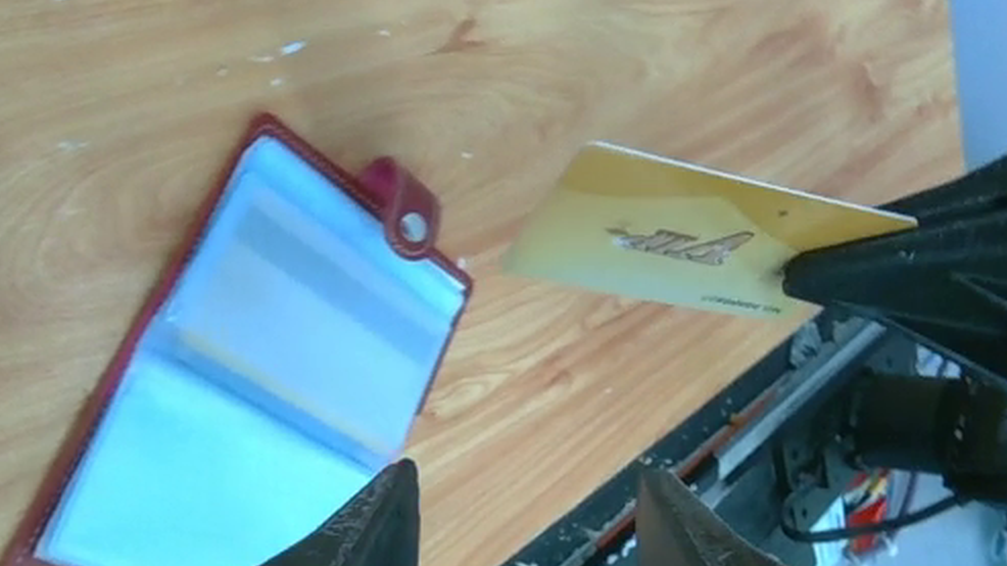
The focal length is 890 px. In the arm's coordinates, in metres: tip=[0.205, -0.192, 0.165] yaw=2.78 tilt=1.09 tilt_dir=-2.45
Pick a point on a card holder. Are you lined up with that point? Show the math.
Card holder: at (256, 399)
Spot straight below the gripper: (169, 428)
Offset right in the picture ≈ 0.027 m
Offset up in the picture ≈ 0.008 m
Picture right, in the arm's axes = (cos(yaw), sin(yaw)) = (cos(2.78), sin(2.78)) = (-0.935, 0.354)
Picture up, in the arm's axes = (-sin(yaw), cos(yaw)) = (-0.354, -0.935)
Move = offset right * picture right + offset up * picture up = 0.027 * (-0.935, 0.354) + 0.008 * (-0.354, -0.935) = (-0.028, 0.002) m
New position = tip + move = (0.205, -0.192) + (-0.028, 0.002) = (0.177, -0.190) m
Length of the move = sqrt((-0.028)^2 + 0.002^2) = 0.028 m
Lined up (within 0.02 m)? 0.028 >= 0.02, so no
